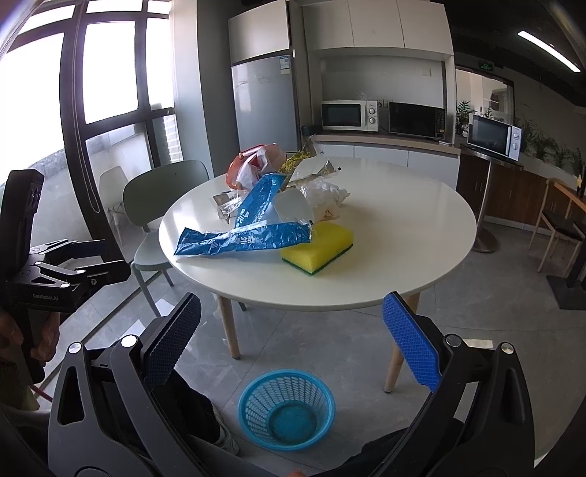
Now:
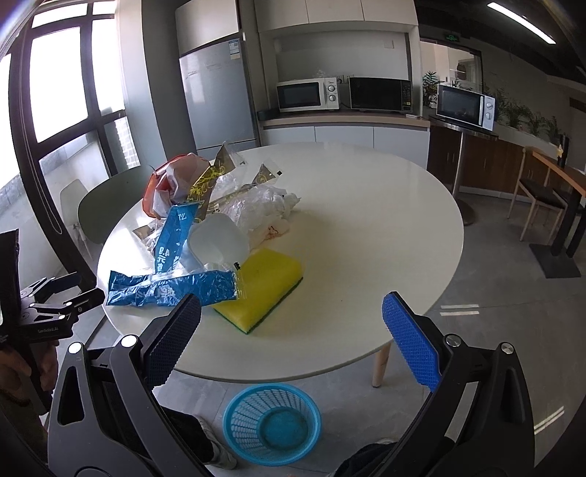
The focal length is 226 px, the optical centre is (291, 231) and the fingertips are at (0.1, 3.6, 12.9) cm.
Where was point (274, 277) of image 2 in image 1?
[334, 237]
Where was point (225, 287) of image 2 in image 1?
[302, 233]
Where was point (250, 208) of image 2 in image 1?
[314, 192]
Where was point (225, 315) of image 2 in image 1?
[292, 259]
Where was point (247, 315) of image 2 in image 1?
[316, 256]
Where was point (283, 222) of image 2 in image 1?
[336, 208]
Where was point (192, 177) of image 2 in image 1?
[275, 160]
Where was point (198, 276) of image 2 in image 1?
[282, 225]
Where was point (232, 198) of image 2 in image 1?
[301, 183]
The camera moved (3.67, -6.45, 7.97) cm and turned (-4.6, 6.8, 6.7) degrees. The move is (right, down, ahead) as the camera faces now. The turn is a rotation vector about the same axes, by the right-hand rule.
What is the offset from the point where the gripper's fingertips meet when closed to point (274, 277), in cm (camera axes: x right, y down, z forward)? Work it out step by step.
In image 1: (334, 237)
Lens distortion: small
Corrected for the turn = (334, 237) rotated by (4.6, -6.8, -6.7) degrees = (306, 215)
Shift in y = 215 - 277 = -62 px
Pixels from centre = 215 - 231 = -16 px
Depth = (focal length * move down - pixels from centre * move ahead) / shift = (226 * (-6.45) - (-16) * 7.97) / (-62) = (-1457.7 - (-127.52)) / (-62) = -1330.18 / (-62) = 21.5 cm
Right of the camera = (x - centre x) * depth / focal length = (274 - 291) * 21.5 / 226 = -1.6 cm
Down from the camera = (y - centre y) * depth / focal length = (277 - 231) * 21.5 / 226 = 4.4 cm
From the fingertips = (right, down, depth) - fingertips = (-1.6, 4.4, 21.5) - (0.1, 3.6, 12.9) = (-1.7, 0.8, 8.6) cm
Between the fingers? no
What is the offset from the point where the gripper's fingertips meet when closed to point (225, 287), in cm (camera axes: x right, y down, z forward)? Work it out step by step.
In image 1: (302, 233)
Lens distortion: small
Corrected for the turn = (302, 233) rotated by (4.6, -6.8, -6.7) degrees = (274, 215)
Shift in y = 215 - 287 = -72 px
Pixels from centre = 215 - 231 = -16 px
Depth = (focal length * move down - pixels from centre * move ahead) / shift = (226 * (-6.45) - (-16) * 7.97) / (-72) = (-1457.7 - (-127.52)) / (-72) = -1330.18 / (-72) = 18.5 cm
Right of the camera ≈ -5.7 cm
Down from the camera ≈ 4.8 cm
From the fingertips = (right, down, depth) - fingertips = (-5.7, 4.8, 18.5) - (0.1, 3.6, 12.9) = (-5.8, 1.2, 5.6) cm
Between the fingers? no
